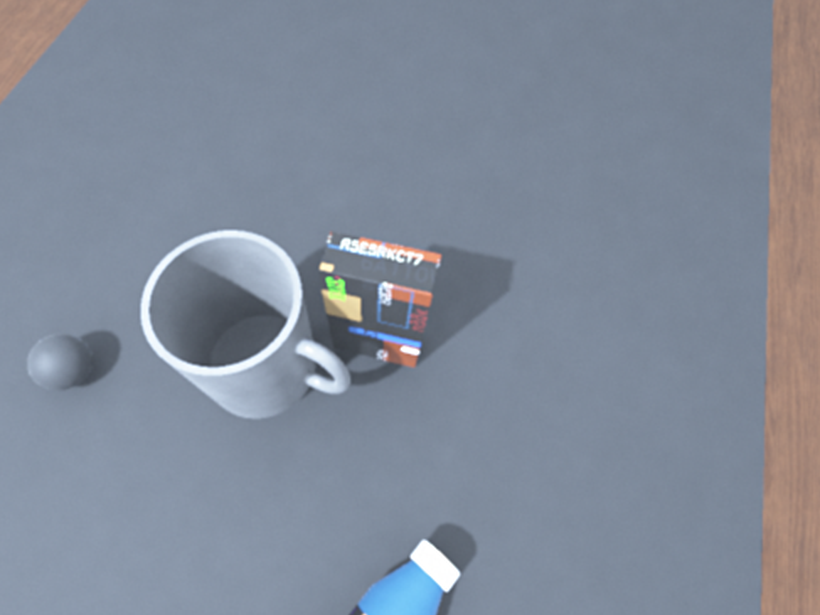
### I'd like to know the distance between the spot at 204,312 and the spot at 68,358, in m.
Approx. 0.105 metres.

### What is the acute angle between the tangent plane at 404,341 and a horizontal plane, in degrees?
Approx. 90 degrees.

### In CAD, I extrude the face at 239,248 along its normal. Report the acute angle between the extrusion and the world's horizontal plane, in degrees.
Approx. 1 degree.

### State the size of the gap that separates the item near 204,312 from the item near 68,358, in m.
Approx. 0.082 metres.

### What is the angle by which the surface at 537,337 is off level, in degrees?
Approx. 0 degrees.

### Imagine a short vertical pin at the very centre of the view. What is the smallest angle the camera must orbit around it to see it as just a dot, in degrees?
Approx. 24 degrees.

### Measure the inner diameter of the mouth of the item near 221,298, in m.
Approx. 0.086 metres.

